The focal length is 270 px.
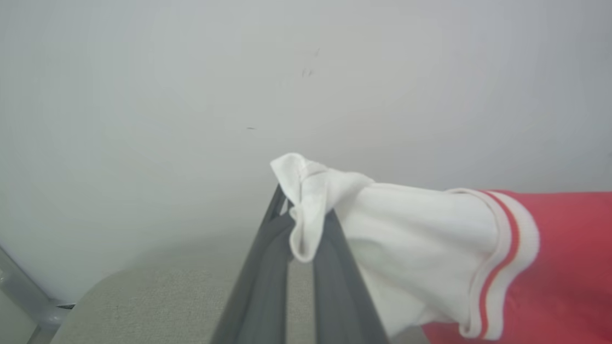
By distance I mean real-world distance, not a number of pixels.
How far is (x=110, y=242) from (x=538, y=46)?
956 millimetres

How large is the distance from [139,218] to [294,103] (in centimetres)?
42.7

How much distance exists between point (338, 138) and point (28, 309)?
2.770 feet

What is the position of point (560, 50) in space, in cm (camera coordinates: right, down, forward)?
(44.5, -21.2, 43.0)

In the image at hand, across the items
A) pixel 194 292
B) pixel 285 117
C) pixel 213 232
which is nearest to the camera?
pixel 194 292

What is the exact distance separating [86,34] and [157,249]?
1.453 feet

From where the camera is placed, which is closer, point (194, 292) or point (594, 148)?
point (194, 292)

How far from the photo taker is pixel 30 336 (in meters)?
0.616

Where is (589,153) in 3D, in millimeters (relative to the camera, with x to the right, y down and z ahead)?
(623, -38, 548)

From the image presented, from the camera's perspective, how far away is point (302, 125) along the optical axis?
1.586 feet

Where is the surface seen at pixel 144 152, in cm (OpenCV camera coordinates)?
(-30.5, -3.7, 49.9)

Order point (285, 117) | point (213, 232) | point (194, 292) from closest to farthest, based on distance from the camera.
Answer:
point (194, 292) → point (285, 117) → point (213, 232)

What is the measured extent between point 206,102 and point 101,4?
0.198 m

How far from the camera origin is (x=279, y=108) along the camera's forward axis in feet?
1.525

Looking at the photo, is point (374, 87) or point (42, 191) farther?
point (42, 191)

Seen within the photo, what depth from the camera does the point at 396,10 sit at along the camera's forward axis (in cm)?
39.1

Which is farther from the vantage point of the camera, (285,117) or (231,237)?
(231,237)

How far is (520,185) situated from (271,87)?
585mm

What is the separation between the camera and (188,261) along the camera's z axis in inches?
16.94

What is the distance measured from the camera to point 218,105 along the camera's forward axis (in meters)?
0.458

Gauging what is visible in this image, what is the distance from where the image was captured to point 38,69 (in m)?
0.406

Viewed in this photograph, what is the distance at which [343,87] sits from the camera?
45.0 cm

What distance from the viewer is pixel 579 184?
0.592m
